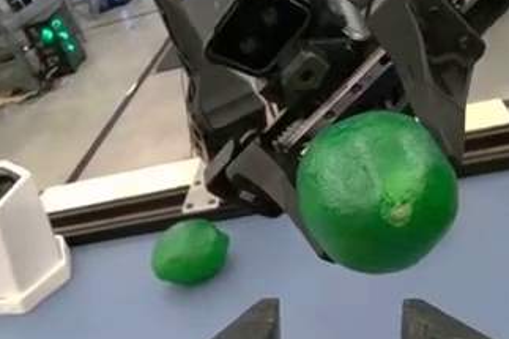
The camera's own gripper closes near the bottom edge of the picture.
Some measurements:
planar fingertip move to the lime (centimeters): right: 1.9 and up: 0.9
